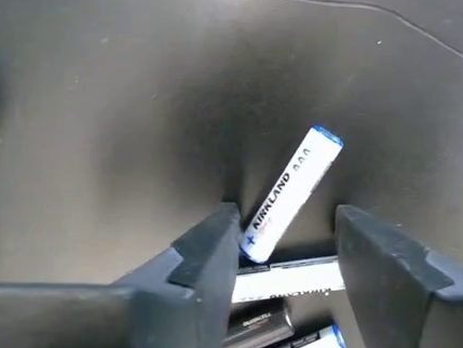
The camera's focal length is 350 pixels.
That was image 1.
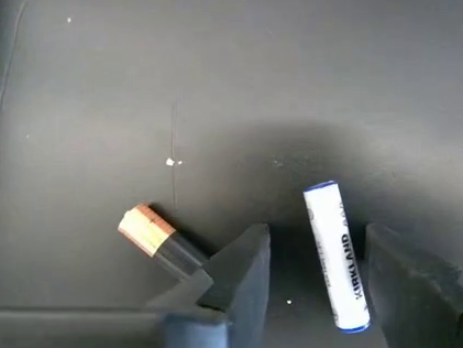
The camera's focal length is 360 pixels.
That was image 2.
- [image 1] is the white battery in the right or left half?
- Right
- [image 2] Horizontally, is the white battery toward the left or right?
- Right
